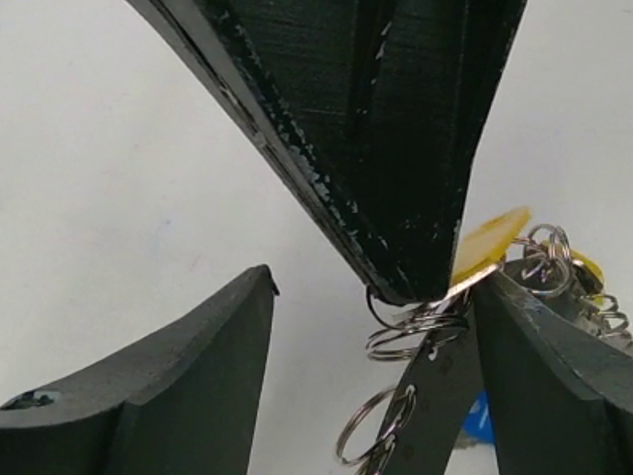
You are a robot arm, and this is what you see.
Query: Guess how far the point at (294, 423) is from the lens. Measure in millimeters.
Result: 279 mm
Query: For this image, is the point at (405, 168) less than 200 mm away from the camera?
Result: Yes
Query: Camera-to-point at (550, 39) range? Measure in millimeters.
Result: 331 mm
